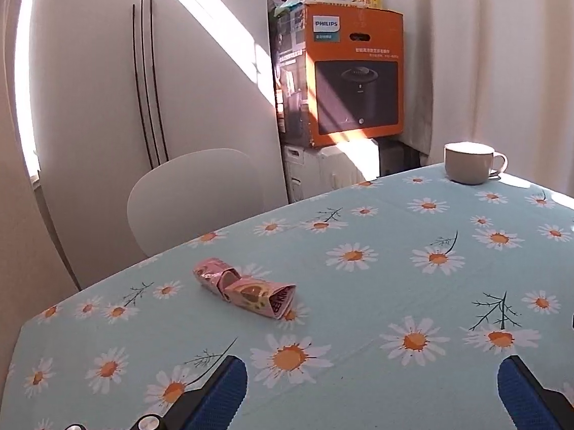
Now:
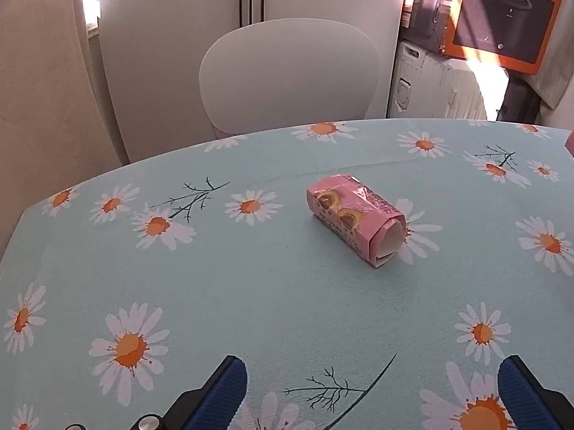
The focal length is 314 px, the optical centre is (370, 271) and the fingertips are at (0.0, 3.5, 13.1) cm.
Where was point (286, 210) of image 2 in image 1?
[185, 288]
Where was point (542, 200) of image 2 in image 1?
[362, 233]
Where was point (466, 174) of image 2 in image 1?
[301, 236]
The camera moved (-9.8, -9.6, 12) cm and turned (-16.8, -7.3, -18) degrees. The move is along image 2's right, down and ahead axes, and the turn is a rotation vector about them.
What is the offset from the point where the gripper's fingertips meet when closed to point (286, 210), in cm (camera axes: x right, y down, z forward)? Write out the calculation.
Same point in image 1: (185, 288)
Lens distortion: too large to triangulate
Depth ≈ 21.3 cm
Right of the camera ≈ -6.0 cm
Down from the camera ≈ -4.3 cm
Offset = (right, down, depth) - fingertips = (-6.0, -4.3, 21.3) - (0.0, 3.5, 13.1) = (-6.0, -7.8, 8.2) cm
Between the fingers? no
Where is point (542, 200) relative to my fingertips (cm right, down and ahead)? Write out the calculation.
Same point in image 1: (362, 233)
Lens distortion: too large to triangulate
Depth ≈ 26.4 cm
Right of the camera ≈ 16.5 cm
Down from the camera ≈ -6.9 cm
Offset = (right, down, depth) - fingertips = (16.5, -6.9, 26.4) - (0.0, 3.5, 13.1) = (16.5, -10.4, 13.3) cm
Between the fingers? no
